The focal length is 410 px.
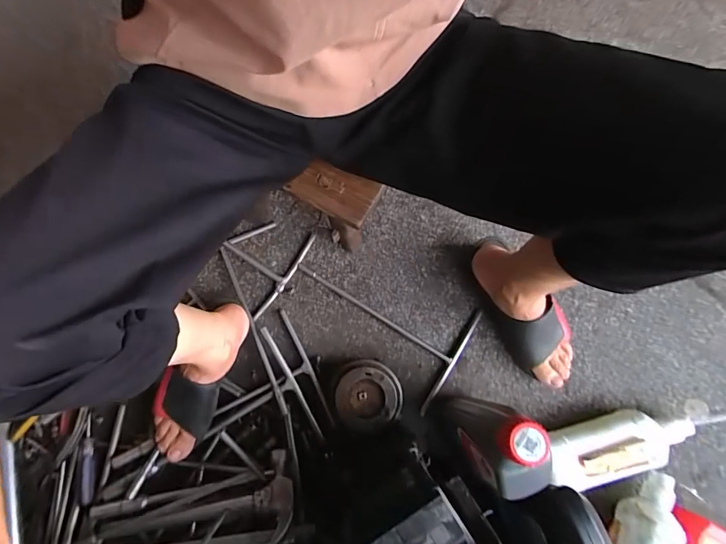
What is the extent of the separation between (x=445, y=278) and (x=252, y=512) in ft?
1.489

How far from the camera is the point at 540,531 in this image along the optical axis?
492 millimetres

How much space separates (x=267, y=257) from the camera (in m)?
0.685

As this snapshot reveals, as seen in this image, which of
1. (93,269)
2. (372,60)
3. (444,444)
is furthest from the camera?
(444,444)

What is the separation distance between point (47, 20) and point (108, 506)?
0.863 m

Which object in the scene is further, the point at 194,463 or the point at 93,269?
the point at 194,463

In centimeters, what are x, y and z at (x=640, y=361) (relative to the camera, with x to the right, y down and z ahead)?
(43.5, 14.2, 69.0)

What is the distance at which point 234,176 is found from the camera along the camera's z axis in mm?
384

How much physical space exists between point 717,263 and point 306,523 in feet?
1.760

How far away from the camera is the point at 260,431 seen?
619 millimetres

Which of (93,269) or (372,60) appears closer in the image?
(93,269)

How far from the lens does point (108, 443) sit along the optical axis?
23.84 inches

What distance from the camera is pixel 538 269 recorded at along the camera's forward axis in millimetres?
502

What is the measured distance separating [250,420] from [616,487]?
556 millimetres

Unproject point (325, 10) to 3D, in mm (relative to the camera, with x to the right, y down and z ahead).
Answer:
(-22, -148, 232)

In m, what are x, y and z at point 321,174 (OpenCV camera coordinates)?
(-0.055, -0.123, 0.518)

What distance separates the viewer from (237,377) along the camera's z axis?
649 millimetres

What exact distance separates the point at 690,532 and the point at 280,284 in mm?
643

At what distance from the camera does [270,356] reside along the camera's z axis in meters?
0.625

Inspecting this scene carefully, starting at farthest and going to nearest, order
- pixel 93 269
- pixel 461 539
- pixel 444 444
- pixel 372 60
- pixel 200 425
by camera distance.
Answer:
pixel 444 444 → pixel 200 425 → pixel 461 539 → pixel 372 60 → pixel 93 269

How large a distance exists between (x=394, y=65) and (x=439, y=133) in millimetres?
72

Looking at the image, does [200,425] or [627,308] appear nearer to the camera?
[200,425]

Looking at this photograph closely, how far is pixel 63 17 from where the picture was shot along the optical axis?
0.743 metres
